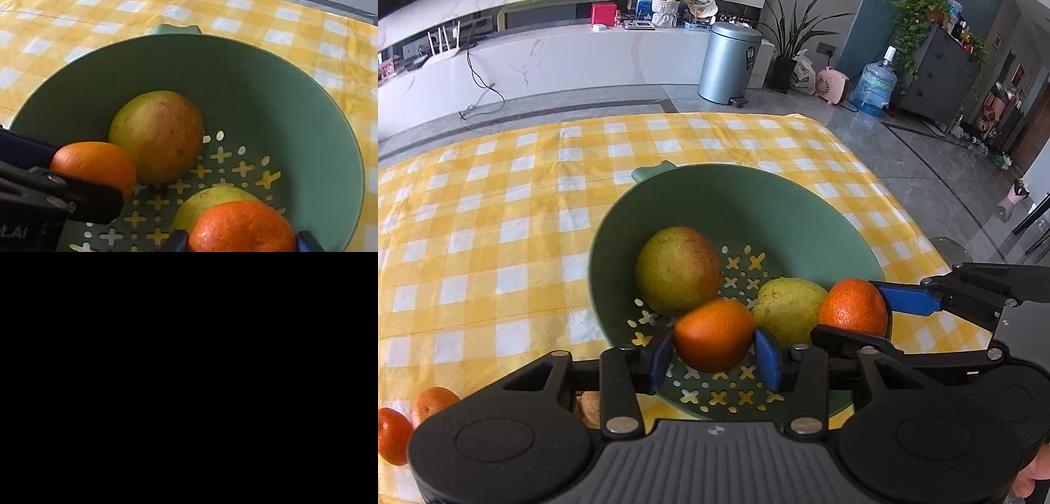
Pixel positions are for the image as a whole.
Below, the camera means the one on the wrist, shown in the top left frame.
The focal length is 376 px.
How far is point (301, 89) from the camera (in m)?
0.242
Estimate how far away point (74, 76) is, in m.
0.224
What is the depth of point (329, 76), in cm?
37.2
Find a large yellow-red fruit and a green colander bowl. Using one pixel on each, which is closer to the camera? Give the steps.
Large yellow-red fruit: pixel (156, 136), depth ≈ 22.7 cm
Green colander bowl: pixel (298, 124), depth ≈ 24.9 cm
Comparison: 22.7 < 24.9
Answer: large yellow-red fruit
